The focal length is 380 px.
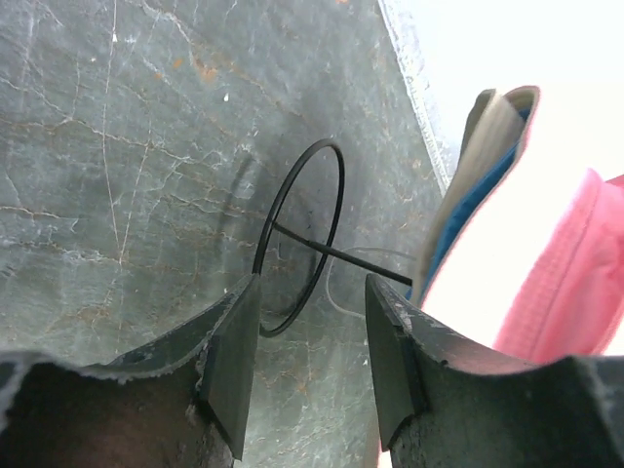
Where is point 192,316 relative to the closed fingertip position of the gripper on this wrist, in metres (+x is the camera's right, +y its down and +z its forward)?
(-0.072, 0.030, 0.076)

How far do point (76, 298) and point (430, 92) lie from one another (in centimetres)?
49.0

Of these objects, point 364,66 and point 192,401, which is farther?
point 364,66

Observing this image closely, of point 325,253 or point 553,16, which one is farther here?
point 553,16

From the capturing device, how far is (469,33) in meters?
0.438

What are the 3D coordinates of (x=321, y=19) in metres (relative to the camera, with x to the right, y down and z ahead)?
(0.003, -0.185, 0.327)

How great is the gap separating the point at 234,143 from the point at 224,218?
0.050m

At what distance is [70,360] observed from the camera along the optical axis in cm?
16.7

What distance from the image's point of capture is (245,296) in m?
0.117

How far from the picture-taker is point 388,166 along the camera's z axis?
473 millimetres

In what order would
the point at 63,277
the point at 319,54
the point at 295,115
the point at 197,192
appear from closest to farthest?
the point at 63,277 → the point at 197,192 → the point at 295,115 → the point at 319,54

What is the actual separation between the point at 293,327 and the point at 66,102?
8.73 inches

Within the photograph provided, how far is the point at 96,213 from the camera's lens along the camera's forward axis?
0.175 meters

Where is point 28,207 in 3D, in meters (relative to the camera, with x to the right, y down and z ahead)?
(-0.117, -0.011, 0.152)

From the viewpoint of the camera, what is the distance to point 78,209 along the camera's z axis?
0.550 feet

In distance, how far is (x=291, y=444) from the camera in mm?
318

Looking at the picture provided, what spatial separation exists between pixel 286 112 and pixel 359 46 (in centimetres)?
15.6

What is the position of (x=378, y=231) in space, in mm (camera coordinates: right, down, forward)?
(73, -2, 455)

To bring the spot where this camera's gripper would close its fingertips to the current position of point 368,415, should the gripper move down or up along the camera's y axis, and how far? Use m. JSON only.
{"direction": "down", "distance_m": 0.200}

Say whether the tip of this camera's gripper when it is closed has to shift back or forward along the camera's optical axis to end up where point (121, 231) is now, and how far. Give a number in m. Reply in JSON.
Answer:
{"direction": "forward", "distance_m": 0.036}

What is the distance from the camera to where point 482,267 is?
0.148 meters

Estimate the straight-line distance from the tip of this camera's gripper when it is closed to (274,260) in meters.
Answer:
0.143

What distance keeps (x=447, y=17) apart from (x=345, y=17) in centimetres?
14.2

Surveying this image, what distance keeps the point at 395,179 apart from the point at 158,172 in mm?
349

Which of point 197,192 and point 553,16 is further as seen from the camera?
point 553,16

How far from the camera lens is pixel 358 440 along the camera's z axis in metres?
0.434

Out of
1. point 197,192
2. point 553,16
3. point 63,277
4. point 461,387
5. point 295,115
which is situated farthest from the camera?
point 553,16
